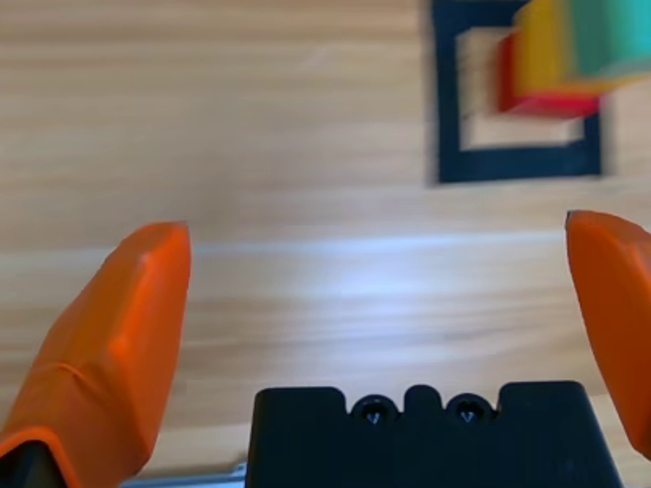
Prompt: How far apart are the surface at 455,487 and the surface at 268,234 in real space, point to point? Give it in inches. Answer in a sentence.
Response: They're about 10.4 inches apart.

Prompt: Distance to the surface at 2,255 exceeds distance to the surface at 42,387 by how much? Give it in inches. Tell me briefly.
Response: 8.7 inches.

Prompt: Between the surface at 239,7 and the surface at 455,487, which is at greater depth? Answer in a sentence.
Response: The surface at 239,7 is further.

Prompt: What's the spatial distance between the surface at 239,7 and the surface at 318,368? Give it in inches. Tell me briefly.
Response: Estimated: 7.5 inches.

